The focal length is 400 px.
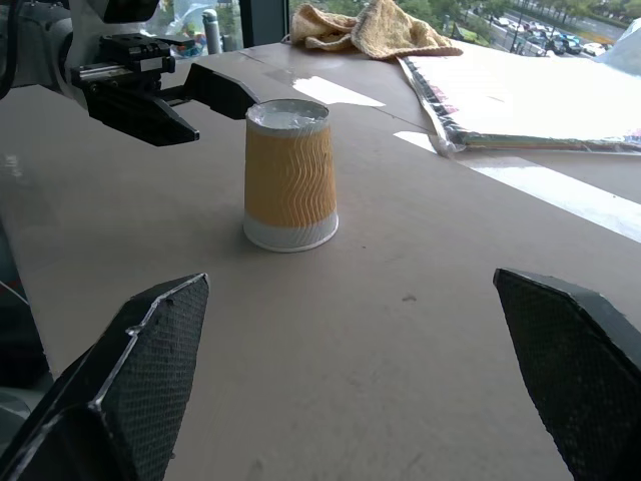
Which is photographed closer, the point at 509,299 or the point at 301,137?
the point at 509,299

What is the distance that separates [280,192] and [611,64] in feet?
1.955

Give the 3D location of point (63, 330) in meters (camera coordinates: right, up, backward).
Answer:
(-0.152, -0.053, -0.233)

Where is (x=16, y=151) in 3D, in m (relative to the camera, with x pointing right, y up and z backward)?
(-0.321, 0.095, -0.414)

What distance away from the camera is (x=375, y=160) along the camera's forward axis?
390 mm

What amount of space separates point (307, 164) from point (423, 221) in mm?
111

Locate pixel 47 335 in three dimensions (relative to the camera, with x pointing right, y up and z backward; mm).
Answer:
(-160, -56, -230)

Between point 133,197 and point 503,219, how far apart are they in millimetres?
312

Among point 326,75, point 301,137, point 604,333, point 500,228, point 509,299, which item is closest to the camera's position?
point 604,333

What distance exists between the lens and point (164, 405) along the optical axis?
2.90 inches

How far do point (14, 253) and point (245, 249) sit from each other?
17.2 cm

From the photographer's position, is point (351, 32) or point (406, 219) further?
point (351, 32)

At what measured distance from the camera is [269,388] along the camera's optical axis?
0.674 feet

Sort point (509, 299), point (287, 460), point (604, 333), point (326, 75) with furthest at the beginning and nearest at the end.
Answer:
1. point (326, 75)
2. point (287, 460)
3. point (509, 299)
4. point (604, 333)

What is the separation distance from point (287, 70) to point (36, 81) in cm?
37.0

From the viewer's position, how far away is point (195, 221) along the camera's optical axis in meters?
0.319

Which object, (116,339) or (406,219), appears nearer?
(116,339)

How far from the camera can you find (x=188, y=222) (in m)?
0.318

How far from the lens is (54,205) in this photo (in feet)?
1.106

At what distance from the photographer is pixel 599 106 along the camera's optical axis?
443 mm

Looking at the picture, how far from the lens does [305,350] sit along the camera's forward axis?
223mm

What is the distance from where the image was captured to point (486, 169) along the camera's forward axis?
14.67 inches

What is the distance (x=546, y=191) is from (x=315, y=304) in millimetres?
237
